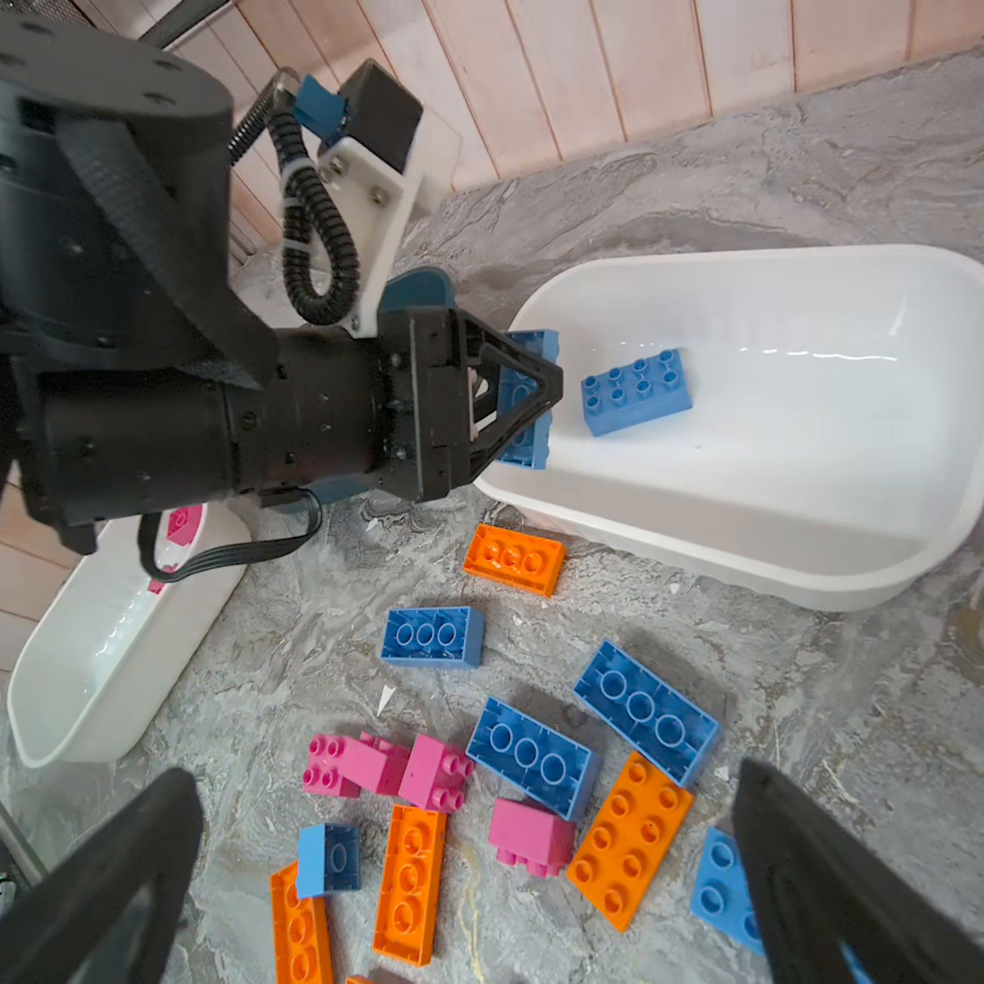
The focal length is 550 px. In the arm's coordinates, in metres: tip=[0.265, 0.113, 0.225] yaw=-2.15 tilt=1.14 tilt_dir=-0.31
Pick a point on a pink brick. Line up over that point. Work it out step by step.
Pink brick: at (535, 838)
Where the gripper would land: (695, 846)
Gap right in the picture ~ -0.065 m
Gap up in the picture ~ 0.004 m
Picture right, in the arm's axes = (cos(yaw), sin(yaw)) = (cos(-2.15), sin(-2.15)) = (-0.547, -0.837)
Picture up, in the arm's axes = (-sin(yaw), cos(yaw)) = (0.837, -0.547)
Move = gap right * picture right + gap up * picture up = -0.065 * (-0.547, -0.837) + 0.004 * (0.837, -0.547) = (0.039, 0.052) m
Goal = tip + move = (0.265, 0.113) + (0.039, 0.052) = (0.304, 0.165) m
Distance to move = sqrt(0.039**2 + 0.052**2) = 0.065 m
Lined up before moving (within 0.02 m)? 0.065 >= 0.02, so no
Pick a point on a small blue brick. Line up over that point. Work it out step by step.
Small blue brick: at (633, 394)
Where the gripper would land: (695, 846)
Gap right in the picture ~ 0.022 m (as if seen from straight overhead; perspective puts the point's pixel left of the landing spot)
Gap up in the picture ~ 0.224 m
Picture right, in the arm's axes = (cos(yaw), sin(yaw)) = (cos(-2.15), sin(-2.15)) = (-0.547, -0.837)
Picture up, in the arm's axes = (-sin(yaw), cos(yaw)) = (0.837, -0.547)
Move = gap right * picture right + gap up * picture up = 0.022 * (-0.547, -0.837) + 0.224 * (0.837, -0.547) = (0.175, -0.141) m
Goal = tip + move = (0.265, 0.113) + (0.175, -0.141) = (0.440, -0.028) m
Distance to move = sqrt(0.175**2 + (-0.141)**2) = 0.225 m
Lined up before moving (within 0.02 m)? 0.225 >= 0.02, so no
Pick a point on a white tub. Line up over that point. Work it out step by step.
White tub: at (808, 489)
Where the gripper would land: (695, 846)
Gap right in the picture ~ 0.093 m
Gap up in the picture ~ 0.146 m
Picture right, in the arm's axes = (cos(yaw), sin(yaw)) = (cos(-2.15), sin(-2.15)) = (-0.547, -0.837)
Picture up, in the arm's axes = (-sin(yaw), cos(yaw)) = (0.837, -0.547)
Move = gap right * picture right + gap up * picture up = 0.093 * (-0.547, -0.837) + 0.146 * (0.837, -0.547) = (0.071, -0.158) m
Goal = tip + move = (0.265, 0.113) + (0.071, -0.158) = (0.336, -0.045) m
Distance to move = sqrt(0.071**2 + (-0.158)**2) = 0.173 m
Lined up before moving (within 0.02 m)? 0.173 >= 0.02, so no
